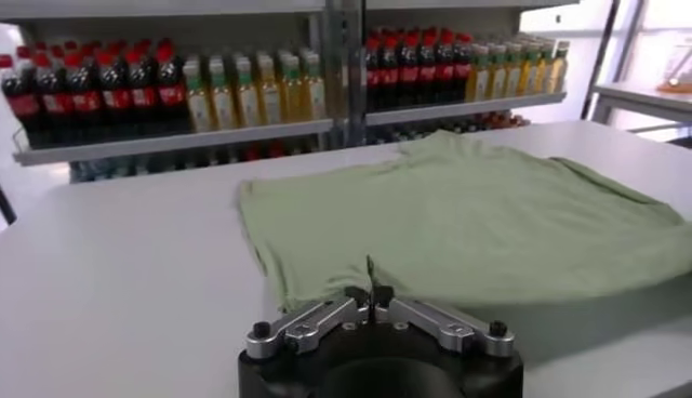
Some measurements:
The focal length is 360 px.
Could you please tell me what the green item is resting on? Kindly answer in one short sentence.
The green cloth is lying on a white table.
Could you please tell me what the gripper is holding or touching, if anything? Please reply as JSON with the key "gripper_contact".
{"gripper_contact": "light green fabric"}
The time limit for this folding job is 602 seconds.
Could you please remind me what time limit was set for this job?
602 seconds
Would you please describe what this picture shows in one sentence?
A robotic gripper is at the edge of a white table with a light green piece of fabric spread on it, and shelves of bottled drinks stand in the background.
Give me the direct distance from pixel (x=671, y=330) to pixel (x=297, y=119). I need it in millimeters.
About 1023 mm.
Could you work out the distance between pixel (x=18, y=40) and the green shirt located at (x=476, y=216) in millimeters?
About 1481 mm.
